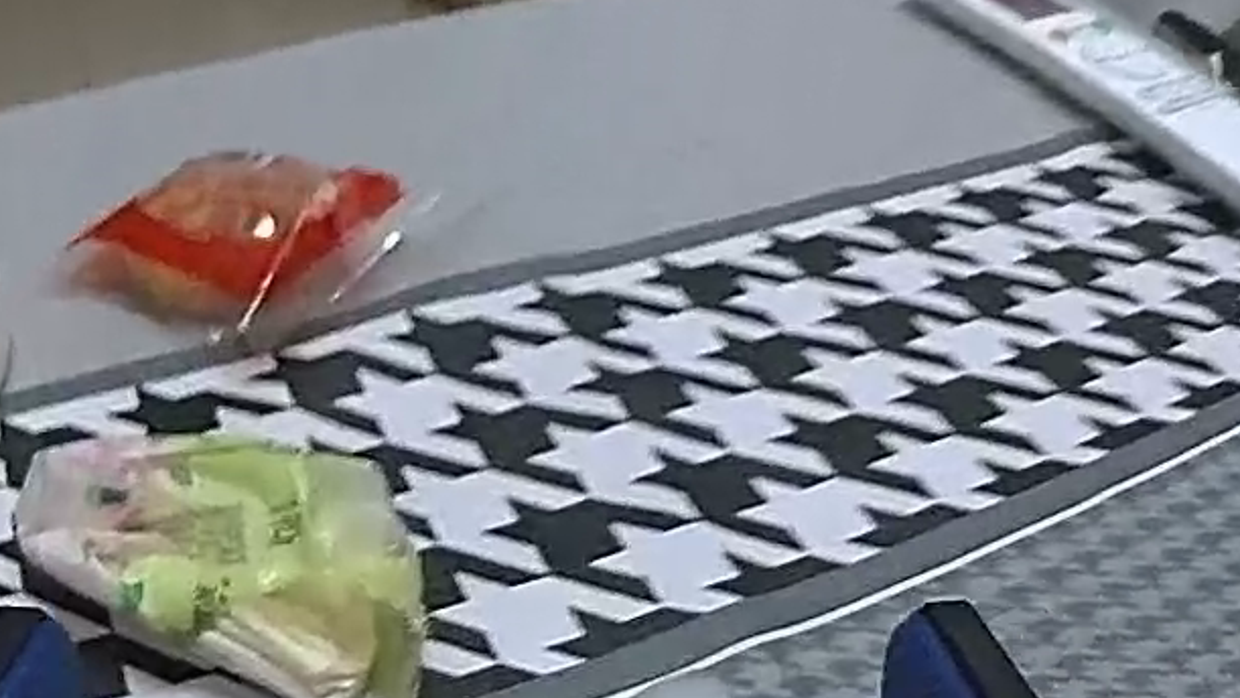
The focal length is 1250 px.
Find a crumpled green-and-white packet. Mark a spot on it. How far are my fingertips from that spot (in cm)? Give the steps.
Where the fingertips would meet: pixel (475, 607), depth ≈ 13.1 cm
Crumpled green-and-white packet: pixel (234, 567), depth ≈ 22.9 cm
Ahead = object depth - fingertip depth = 22.9 - 13.1 = 9.8 cm
Right of the fingertips ≈ -4.6 cm
Down from the fingertips ≈ 1.9 cm
Total distance = √(ahead² + right² + down²) = √(9.8² + (-4.6)² + 1.9²) = 11.0 cm
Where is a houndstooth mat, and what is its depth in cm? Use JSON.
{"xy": [871, 331], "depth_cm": 32.3}
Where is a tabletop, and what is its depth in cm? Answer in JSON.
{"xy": [469, 88], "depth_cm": 42.9}
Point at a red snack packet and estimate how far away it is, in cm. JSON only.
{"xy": [234, 238], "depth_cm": 32.3}
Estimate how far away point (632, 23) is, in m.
0.470
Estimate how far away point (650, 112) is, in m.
0.416
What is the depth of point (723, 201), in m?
0.373
